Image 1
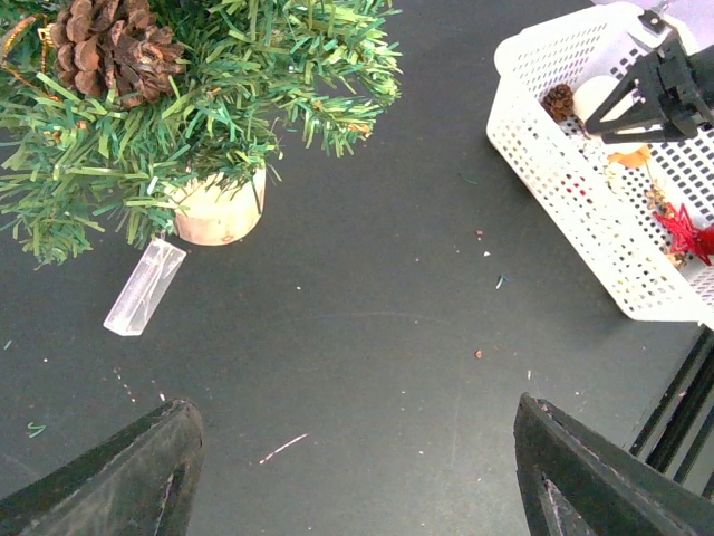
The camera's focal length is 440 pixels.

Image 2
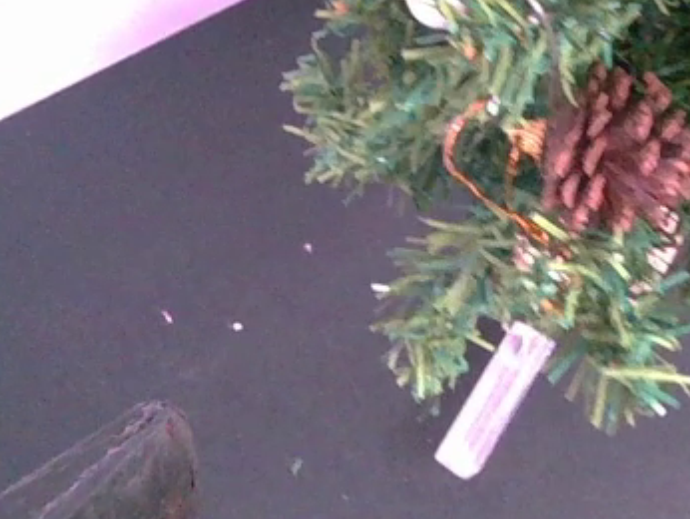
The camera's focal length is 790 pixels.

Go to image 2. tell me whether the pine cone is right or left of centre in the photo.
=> Right.
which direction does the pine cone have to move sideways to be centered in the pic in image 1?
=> Right.
